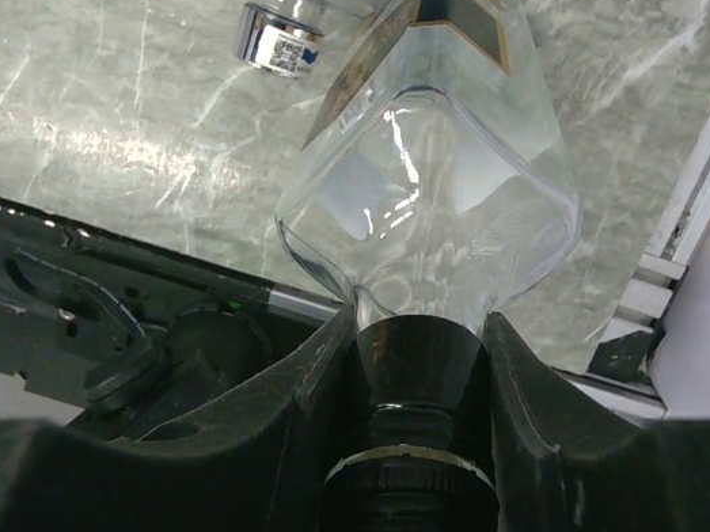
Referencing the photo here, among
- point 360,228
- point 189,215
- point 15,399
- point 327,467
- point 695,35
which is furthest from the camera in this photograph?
point 15,399

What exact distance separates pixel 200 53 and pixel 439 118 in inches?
8.93

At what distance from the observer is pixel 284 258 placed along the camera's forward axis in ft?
1.21

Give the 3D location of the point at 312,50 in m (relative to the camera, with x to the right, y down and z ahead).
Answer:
(-0.017, -0.091, 0.251)

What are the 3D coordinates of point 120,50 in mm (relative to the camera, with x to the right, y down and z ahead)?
(-126, -117, 337)

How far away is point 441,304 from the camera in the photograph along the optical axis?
13.2 cm

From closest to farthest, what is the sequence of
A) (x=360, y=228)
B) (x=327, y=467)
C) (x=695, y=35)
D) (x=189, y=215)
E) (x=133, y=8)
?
1. (x=327, y=467)
2. (x=360, y=228)
3. (x=695, y=35)
4. (x=133, y=8)
5. (x=189, y=215)

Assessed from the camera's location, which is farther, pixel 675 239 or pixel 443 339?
pixel 675 239

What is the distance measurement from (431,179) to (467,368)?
0.05m

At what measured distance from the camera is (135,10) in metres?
0.33

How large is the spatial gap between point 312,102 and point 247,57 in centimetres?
8.8

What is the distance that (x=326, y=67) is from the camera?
12.78 inches

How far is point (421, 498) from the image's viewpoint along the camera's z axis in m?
0.09

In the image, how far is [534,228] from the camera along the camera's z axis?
155mm

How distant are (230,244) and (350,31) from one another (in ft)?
0.48

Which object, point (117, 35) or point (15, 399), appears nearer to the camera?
point (117, 35)

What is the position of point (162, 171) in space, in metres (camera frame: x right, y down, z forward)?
(-0.110, -0.055, 0.360)

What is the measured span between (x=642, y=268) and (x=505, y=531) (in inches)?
12.32

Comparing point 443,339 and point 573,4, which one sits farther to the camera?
point 573,4

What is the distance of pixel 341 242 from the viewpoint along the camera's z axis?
0.16 meters

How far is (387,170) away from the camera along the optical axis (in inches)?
5.94

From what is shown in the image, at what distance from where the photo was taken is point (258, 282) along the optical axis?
1.240 ft

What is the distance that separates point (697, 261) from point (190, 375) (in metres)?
0.31
